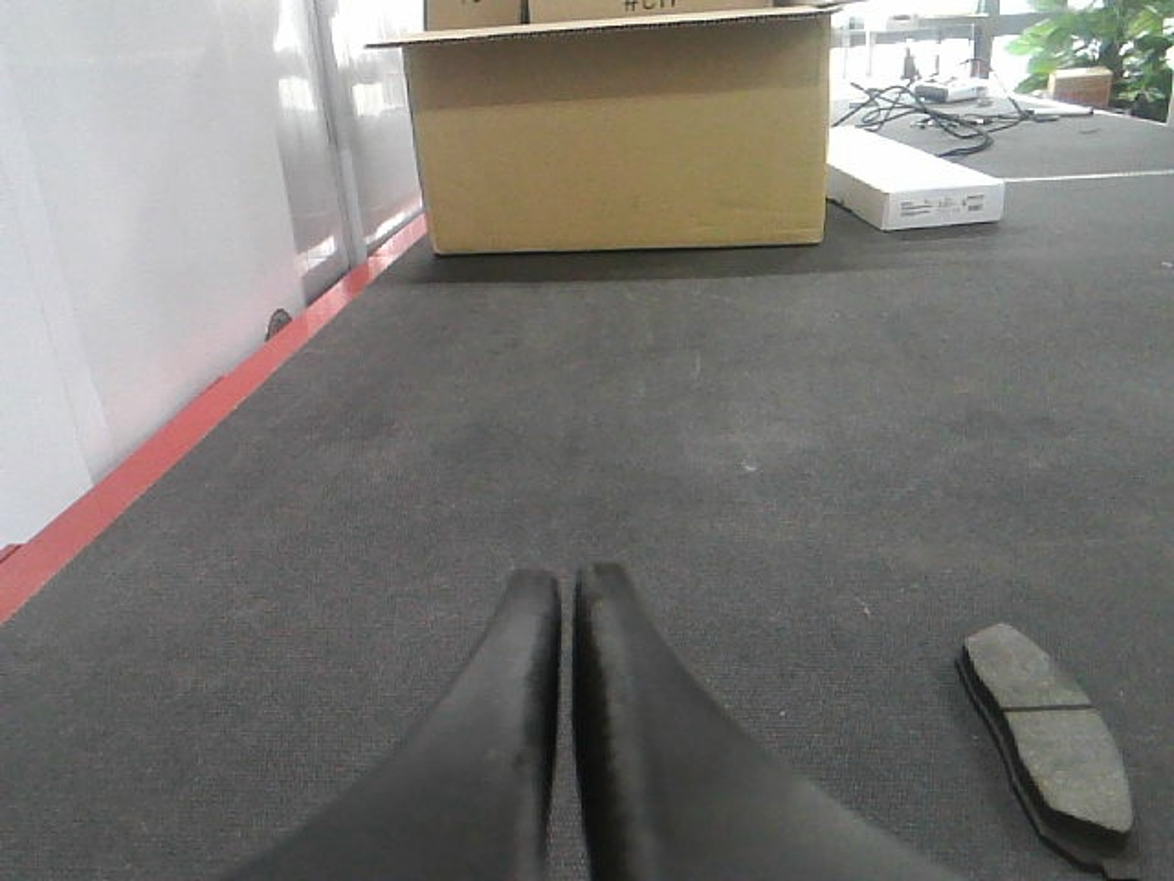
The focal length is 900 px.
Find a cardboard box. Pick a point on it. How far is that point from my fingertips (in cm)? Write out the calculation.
Where the fingertips would meet: at (564, 629), depth ≈ 12.0 cm
Cardboard box: at (620, 125), depth ≈ 100.2 cm
Forward = object depth - fingertip depth = 100.2 - 12.0 = 88.2 cm
Right of the fingertips ≈ 6.4 cm
Down from the fingertips ≈ -33.7 cm
Total distance = sqrt(forward^2 + right^2 + down^2) = sqrt(88.2^2 + 6.4^2 + (-33.7)^2) = 94.6 cm
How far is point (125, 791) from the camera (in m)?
0.340
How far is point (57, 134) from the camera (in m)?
0.616
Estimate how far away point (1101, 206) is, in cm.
112.3
